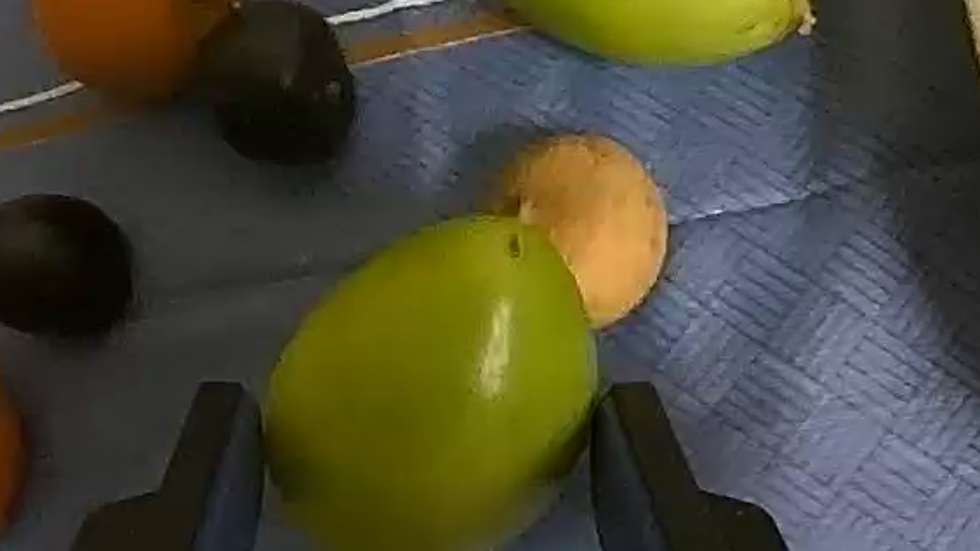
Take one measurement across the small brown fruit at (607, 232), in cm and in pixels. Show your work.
Actual size ≈ 2.6 cm
Endpoints: (537, 142), (654, 291)
Size in the image = √((654 - 537)² + (291 - 142)²) = 189 px
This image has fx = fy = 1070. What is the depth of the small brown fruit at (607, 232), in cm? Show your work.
Depth = focal length · actual size / size in the image = 1070 · 2.6 / 189 = 14.7 cm
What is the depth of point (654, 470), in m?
0.100
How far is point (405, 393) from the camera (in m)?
0.111
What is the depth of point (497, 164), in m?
0.163
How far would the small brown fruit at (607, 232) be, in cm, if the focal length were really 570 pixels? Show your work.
Depth = focal length · actual size / size in the image = 570 · 2.6 / 189 = 7.8 cm
